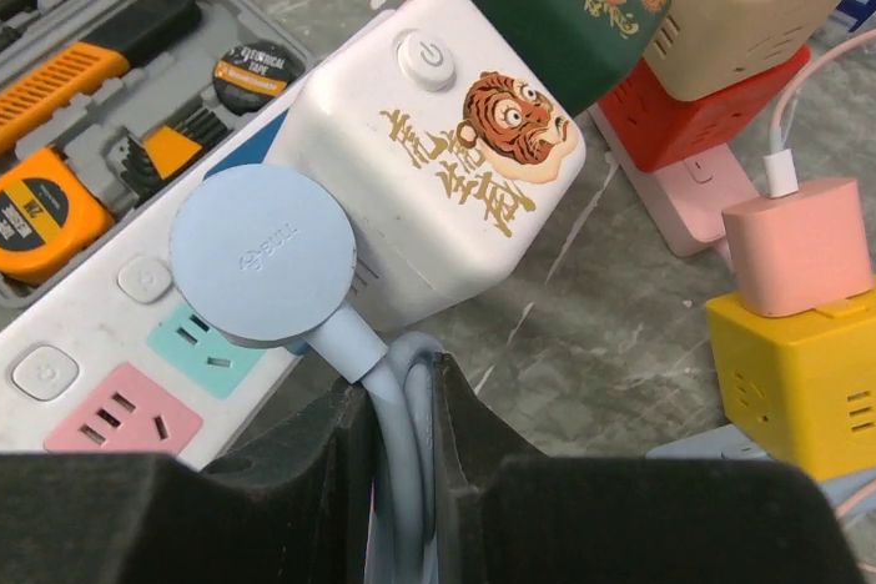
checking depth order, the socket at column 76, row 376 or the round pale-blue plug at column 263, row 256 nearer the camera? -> the round pale-blue plug
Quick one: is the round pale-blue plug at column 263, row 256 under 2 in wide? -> Yes.
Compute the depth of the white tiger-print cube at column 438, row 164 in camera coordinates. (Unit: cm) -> It's about 11.1 cm away.
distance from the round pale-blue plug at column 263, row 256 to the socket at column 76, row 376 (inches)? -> I get 4.2 in.
